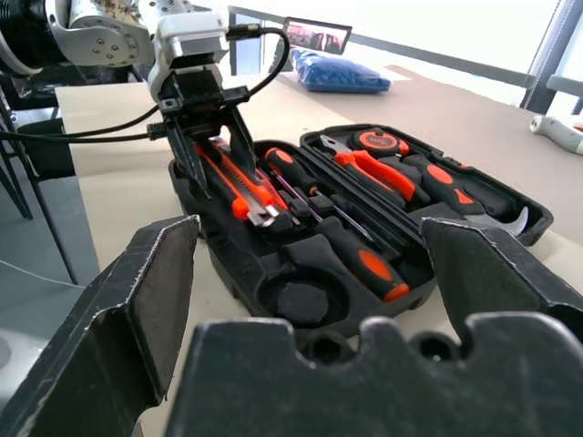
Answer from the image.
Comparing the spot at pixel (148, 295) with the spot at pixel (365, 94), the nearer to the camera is the spot at pixel (148, 295).
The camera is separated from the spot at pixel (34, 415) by 4.6 centimeters.
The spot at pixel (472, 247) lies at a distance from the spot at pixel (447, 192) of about 28.0 centimeters.
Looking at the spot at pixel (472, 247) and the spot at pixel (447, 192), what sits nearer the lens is the spot at pixel (472, 247).
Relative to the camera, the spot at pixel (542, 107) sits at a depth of 80.2 centimeters.
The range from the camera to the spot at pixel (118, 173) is 37.4 centimeters.
